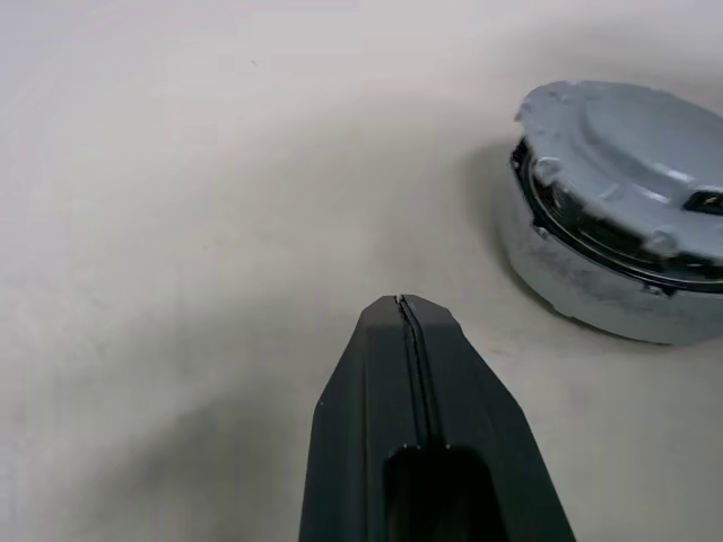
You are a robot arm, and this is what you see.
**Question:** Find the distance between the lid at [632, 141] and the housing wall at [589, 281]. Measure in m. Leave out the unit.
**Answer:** 0.042

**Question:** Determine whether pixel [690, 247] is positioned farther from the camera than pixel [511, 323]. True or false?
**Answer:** false

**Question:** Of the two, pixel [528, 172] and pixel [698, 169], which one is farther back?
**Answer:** pixel [528, 172]

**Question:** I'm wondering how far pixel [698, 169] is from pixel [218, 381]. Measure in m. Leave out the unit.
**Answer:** 0.141

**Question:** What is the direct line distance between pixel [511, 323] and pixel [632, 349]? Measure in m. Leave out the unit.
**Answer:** 0.035

